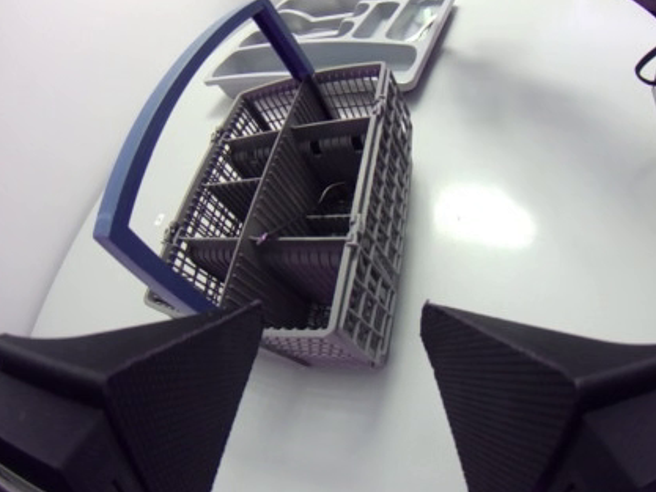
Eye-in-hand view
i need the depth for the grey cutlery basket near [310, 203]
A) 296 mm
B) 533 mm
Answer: A)
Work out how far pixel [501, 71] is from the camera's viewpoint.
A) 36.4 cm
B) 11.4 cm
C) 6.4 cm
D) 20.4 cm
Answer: A)
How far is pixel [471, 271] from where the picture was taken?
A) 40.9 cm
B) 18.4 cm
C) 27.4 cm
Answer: C)
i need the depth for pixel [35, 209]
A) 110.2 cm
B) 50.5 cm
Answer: B)
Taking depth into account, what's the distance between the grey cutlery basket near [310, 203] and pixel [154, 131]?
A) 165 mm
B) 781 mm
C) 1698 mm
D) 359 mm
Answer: A)
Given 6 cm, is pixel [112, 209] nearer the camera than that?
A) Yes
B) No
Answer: B)
